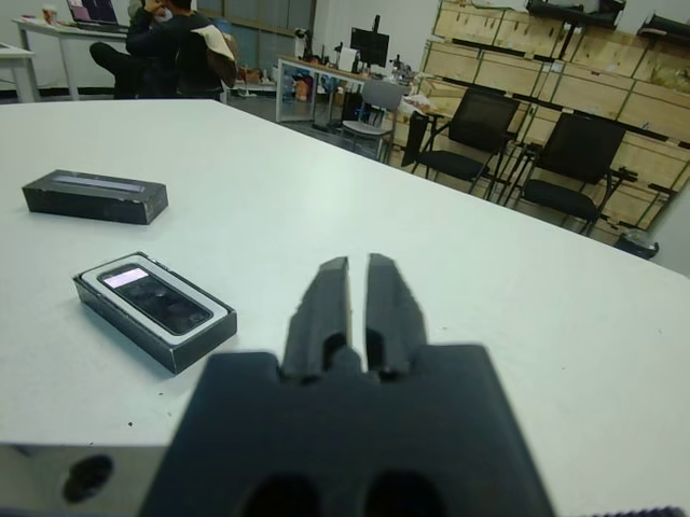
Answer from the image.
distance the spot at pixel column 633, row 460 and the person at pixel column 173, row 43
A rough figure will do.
Somewhere around 2.41 m.
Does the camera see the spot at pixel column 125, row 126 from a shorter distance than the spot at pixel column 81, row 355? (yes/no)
no
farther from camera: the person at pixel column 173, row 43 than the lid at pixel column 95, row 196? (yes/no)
yes
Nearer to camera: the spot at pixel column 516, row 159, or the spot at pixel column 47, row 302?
The spot at pixel column 47, row 302 is closer to the camera.
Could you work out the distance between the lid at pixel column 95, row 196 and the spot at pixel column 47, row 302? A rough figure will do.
0.13 m
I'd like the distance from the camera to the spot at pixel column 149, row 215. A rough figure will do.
It's roughly 0.33 m from the lens.
